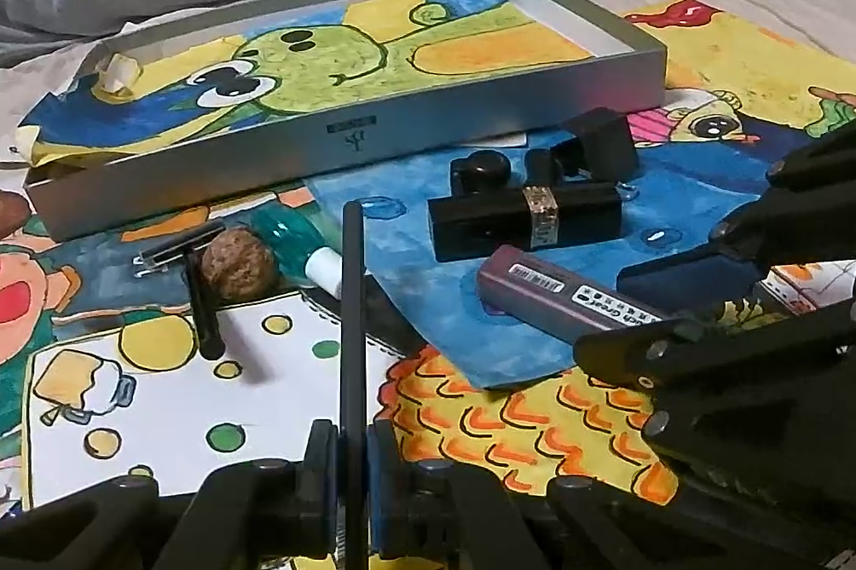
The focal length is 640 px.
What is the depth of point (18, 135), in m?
0.281
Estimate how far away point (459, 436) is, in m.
0.188
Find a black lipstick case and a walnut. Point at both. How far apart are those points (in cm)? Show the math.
Black lipstick case: at (525, 217), depth ≈ 24.3 cm
Walnut: at (241, 274), depth ≈ 24.2 cm
Difference in the image plane ≈ 11.2 cm
Depth difference = 24.3 - 24.2 = 0.1 cm
Distance = sqrt(difference in the image plane^2 + depth difference^2) = sqrt(11.2^2 + 0.1^2) = 11.2 cm
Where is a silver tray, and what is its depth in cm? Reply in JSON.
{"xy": [346, 136], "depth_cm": 30.5}
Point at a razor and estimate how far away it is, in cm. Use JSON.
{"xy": [194, 285], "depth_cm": 23.8}
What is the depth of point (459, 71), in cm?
39.0
